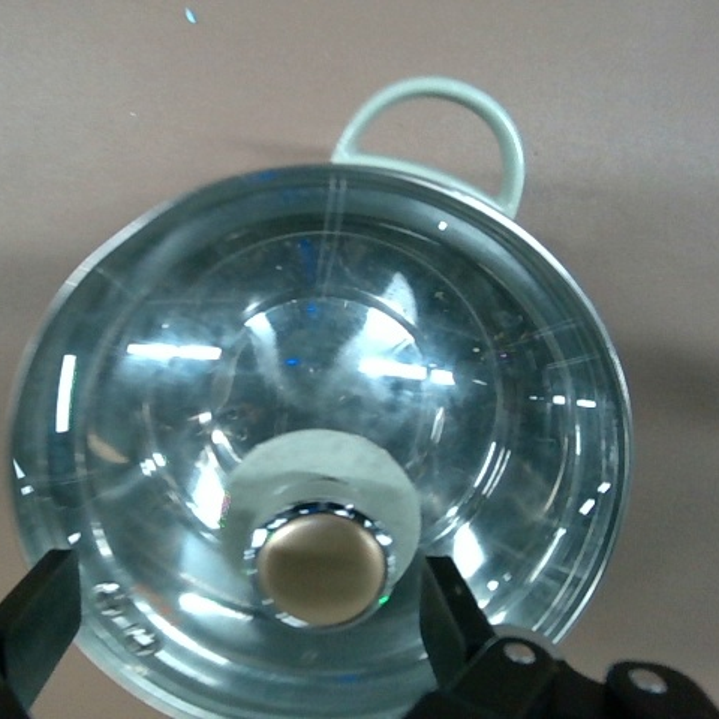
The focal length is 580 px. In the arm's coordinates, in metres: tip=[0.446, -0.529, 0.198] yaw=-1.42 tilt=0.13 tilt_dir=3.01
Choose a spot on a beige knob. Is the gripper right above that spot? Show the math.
Beige knob: pixel (321, 565)
Where the gripper would land: (252, 580)
Offset right in the image ~ 0.020 m
Offset up in the image ~ 0.005 m
Image right, in the arm's axes = (cos(yaw), sin(yaw)) = (cos(-1.42), sin(-1.42)) = (0.150, -0.989)
Image up, in the arm's axes = (-sin(yaw), cos(yaw)) = (0.989, 0.150)
Move = offset right * image right + offset up * image up = 0.020 * (0.150, -0.989) + 0.005 * (0.989, 0.150) = (0.008, -0.019) m
New position = tip + move = (0.446, -0.529) + (0.008, -0.019) = (0.454, -0.548) m
Length of the move = sqrt(0.008**2 + (-0.019)**2) = 0.021 m
Lined up (within 0.02 m)? 0.021 >= 0.02, so no
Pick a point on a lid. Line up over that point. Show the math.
Lid: pixel (361, 318)
Where the gripper would land: (252, 580)
Offset right in the image ~ 0.044 m
Offset up in the image ~ 0.055 m
Image right, in the arm's axes = (cos(yaw), sin(yaw)) = (cos(-1.42), sin(-1.42)) = (0.150, -0.989)
Image up, in the arm's axes = (-sin(yaw), cos(yaw)) = (0.989, 0.150)
Move = offset right * image right + offset up * image up = 0.044 * (0.150, -0.989) + 0.055 * (0.989, 0.150) = (0.061, -0.035) m
New position = tip + move = (0.446, -0.529) + (0.061, -0.035) = (0.507, -0.564) m
Length of the move = sqrt(0.061**2 + (-0.035)**2) = 0.070 m
Lined up already (within 0.02 m)? 0.070 >= 0.02, so no
